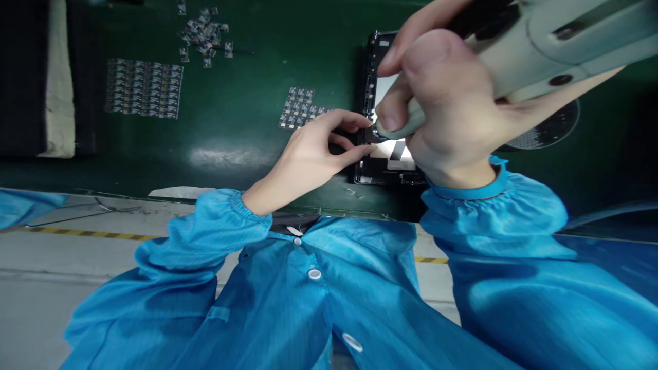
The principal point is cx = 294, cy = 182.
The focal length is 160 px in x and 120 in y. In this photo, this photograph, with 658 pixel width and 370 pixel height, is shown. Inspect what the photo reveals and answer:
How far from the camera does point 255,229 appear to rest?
0.203 metres

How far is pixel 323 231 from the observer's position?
0.363 m

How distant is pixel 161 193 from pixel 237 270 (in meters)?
0.222

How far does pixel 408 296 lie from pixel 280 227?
0.268 meters

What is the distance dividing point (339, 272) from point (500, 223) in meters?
0.233

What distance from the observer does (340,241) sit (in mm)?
345

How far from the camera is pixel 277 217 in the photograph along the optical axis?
418 mm

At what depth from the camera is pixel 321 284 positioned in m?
0.235

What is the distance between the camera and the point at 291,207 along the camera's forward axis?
24.5 cm

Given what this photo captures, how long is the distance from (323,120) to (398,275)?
0.401 meters

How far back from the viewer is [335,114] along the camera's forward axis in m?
0.166

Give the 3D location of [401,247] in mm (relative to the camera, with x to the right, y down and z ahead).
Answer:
(244, 196, 366)

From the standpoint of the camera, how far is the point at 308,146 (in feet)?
0.538

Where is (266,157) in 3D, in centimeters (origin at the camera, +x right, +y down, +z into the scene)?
(-4.1, -4.9, 23.5)

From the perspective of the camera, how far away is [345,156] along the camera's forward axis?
183mm

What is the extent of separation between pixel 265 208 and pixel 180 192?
0.152m

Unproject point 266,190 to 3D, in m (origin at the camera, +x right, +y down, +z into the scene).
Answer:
(-0.032, 0.011, 0.178)

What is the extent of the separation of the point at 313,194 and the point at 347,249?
0.206m
